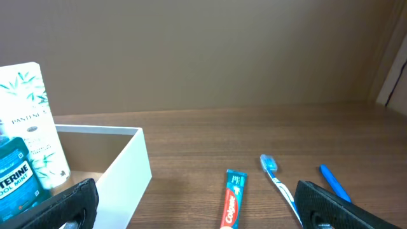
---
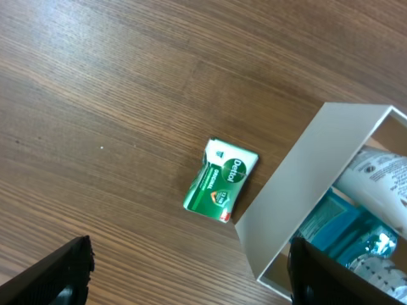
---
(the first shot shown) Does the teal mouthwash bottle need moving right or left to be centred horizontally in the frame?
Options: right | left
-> right
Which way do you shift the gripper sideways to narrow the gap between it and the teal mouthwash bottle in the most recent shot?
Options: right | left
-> right
